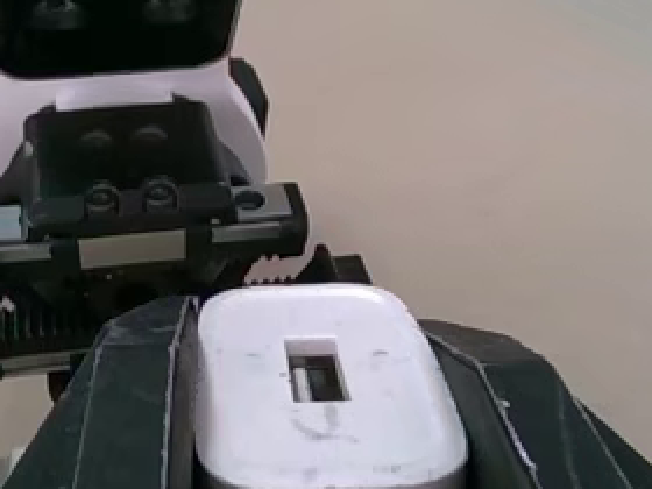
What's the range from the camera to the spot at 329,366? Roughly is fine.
Roughly 83 millimetres
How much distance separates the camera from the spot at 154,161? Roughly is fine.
Roughly 170 millimetres
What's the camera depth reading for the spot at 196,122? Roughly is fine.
Roughly 178 millimetres
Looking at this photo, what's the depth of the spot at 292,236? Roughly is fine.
Roughly 168 millimetres
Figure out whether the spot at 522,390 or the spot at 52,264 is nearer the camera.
The spot at 522,390
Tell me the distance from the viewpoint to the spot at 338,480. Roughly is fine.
Roughly 70 millimetres
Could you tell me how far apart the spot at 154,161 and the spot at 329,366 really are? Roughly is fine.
Roughly 96 millimetres
